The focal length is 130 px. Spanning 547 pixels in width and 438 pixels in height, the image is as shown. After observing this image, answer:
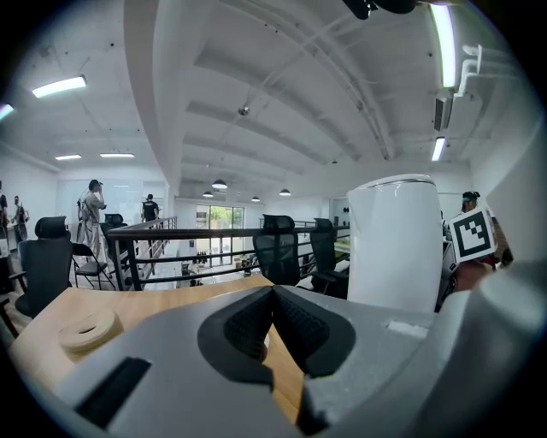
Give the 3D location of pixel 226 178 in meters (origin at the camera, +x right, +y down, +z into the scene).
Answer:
(-2.252, -1.959, 5.870)

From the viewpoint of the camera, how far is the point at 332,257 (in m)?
1.504

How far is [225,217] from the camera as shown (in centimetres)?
607.6

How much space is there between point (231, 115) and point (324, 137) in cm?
276.0

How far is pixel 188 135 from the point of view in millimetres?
3192

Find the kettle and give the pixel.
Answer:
(397, 244)

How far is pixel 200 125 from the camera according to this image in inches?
111.55

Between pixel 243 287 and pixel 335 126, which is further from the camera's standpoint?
pixel 335 126

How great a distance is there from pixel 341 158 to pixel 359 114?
2.959 m

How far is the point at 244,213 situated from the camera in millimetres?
6379

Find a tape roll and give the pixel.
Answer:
(88,331)

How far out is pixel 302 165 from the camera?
560.1cm

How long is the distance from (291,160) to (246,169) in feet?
6.829

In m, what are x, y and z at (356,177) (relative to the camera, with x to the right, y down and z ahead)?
(3.317, -1.651, 4.489)

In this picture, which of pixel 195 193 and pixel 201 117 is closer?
pixel 201 117

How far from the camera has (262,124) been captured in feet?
10.260

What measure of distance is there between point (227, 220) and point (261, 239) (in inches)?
215.57

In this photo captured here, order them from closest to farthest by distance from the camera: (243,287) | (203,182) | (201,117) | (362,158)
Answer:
(243,287)
(201,117)
(362,158)
(203,182)
